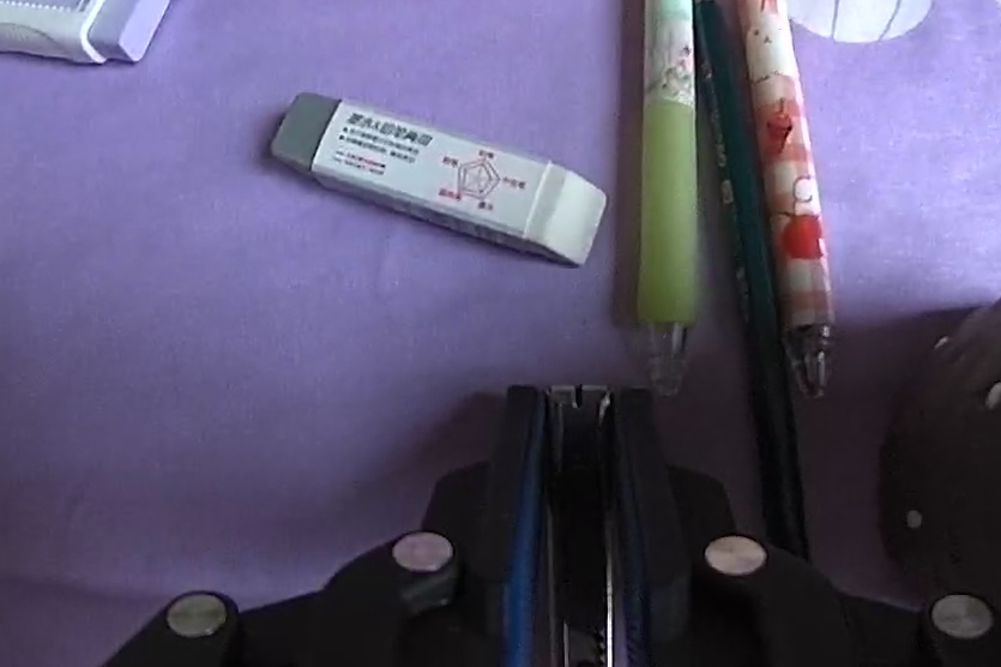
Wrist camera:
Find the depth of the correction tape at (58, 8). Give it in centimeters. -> 14.0 centimeters
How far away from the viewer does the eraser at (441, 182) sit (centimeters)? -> 13.2 centimeters
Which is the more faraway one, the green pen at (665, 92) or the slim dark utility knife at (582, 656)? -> The green pen
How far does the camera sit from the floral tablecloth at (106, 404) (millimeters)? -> 124 millimeters
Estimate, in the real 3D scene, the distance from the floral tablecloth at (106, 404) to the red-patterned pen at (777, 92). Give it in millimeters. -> 151 millimeters
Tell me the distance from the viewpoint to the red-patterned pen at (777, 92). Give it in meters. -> 0.141 meters
